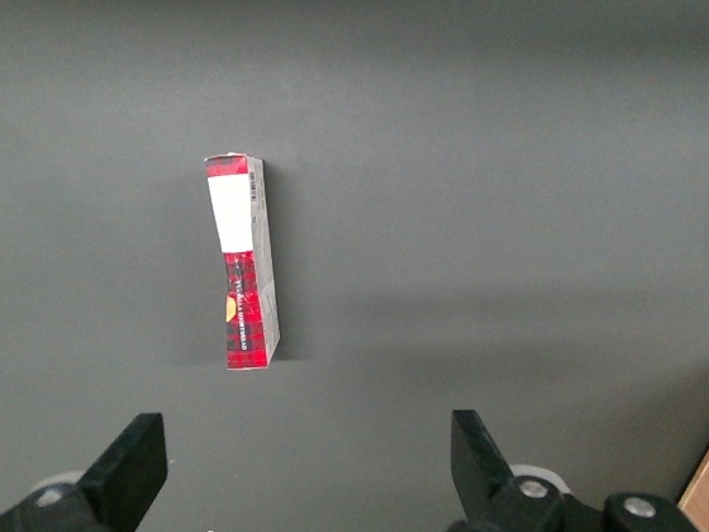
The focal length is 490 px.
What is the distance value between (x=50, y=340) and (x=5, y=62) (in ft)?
0.985

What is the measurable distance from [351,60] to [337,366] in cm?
33.4

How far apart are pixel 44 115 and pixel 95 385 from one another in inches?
11.97

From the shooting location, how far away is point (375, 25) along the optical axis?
496mm

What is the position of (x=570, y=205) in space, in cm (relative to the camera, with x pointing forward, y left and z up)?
(53.8, -23.4, 6.6)

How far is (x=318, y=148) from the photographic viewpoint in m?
0.519

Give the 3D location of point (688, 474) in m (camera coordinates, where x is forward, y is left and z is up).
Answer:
(0.611, -0.406, -0.254)

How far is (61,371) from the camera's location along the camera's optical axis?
556 mm

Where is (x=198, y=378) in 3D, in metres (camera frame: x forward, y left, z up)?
(0.563, 0.181, -0.129)

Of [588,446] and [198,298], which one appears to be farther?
[588,446]

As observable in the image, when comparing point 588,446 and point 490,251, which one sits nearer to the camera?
point 490,251

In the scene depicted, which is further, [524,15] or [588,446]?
[588,446]

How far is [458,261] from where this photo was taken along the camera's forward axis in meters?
0.546

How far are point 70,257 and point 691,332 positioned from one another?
706 millimetres

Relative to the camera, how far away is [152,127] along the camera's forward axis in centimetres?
50.8

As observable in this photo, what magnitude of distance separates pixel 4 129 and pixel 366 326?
17.40 inches

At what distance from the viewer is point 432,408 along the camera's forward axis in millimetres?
582

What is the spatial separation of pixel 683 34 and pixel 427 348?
1.385ft

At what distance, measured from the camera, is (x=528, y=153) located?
52.5 centimetres

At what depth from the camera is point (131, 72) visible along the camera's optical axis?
49.5 cm

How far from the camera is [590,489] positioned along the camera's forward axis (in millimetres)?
624
